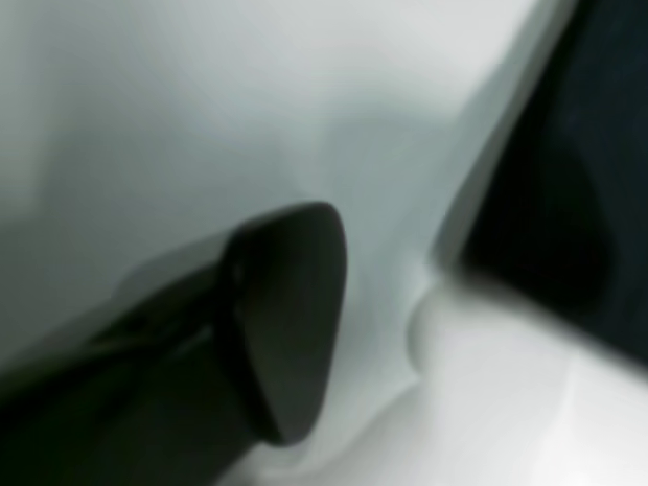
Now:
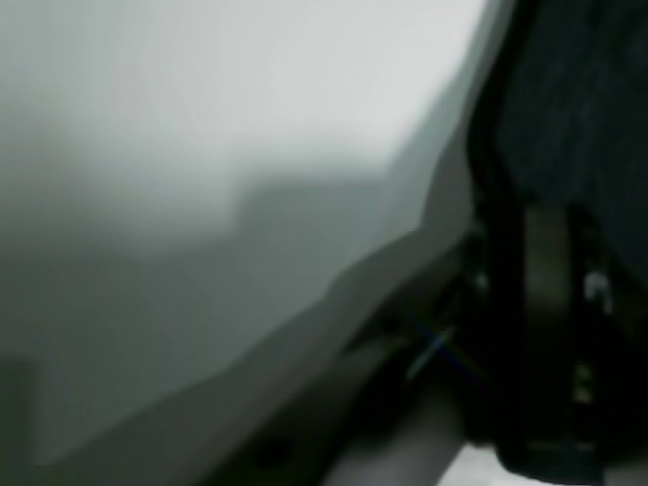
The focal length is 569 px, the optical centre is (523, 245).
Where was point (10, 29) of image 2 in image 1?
out of view
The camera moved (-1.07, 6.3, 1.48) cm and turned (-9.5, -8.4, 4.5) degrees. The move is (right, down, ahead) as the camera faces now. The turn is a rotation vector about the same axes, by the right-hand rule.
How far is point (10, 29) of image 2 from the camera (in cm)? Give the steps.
In image 1: out of view, so can't triangulate
Depth by eye ~ 9.4 cm
